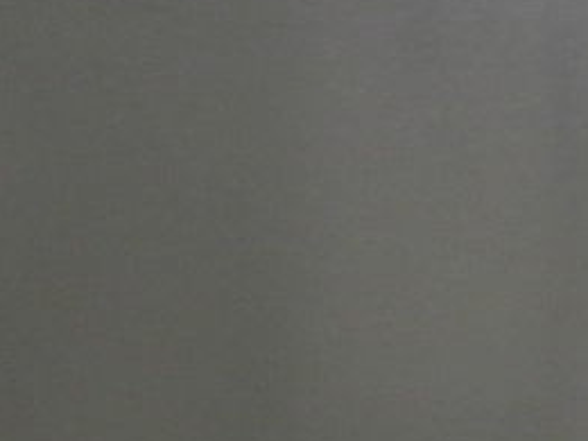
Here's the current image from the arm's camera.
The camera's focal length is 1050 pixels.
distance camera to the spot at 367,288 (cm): 31.0
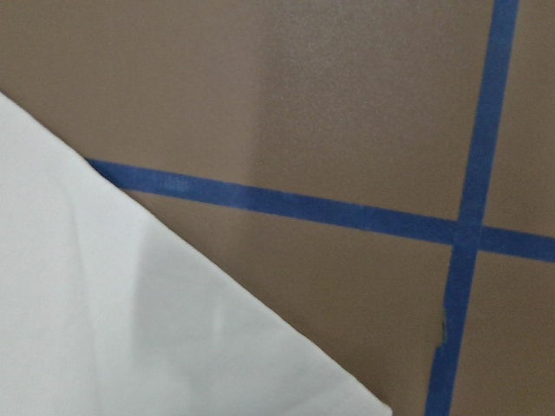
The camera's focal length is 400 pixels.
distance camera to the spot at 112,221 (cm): 16.5
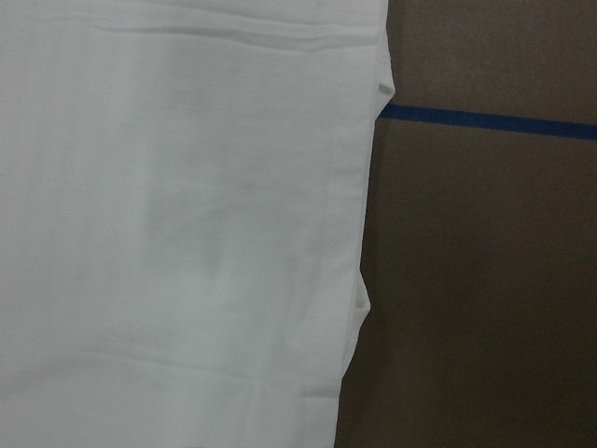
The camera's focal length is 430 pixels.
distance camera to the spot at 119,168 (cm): 30.2
